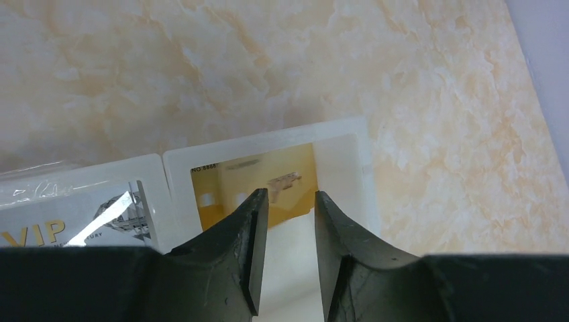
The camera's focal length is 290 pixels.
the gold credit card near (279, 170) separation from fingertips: 6.4 centimeters
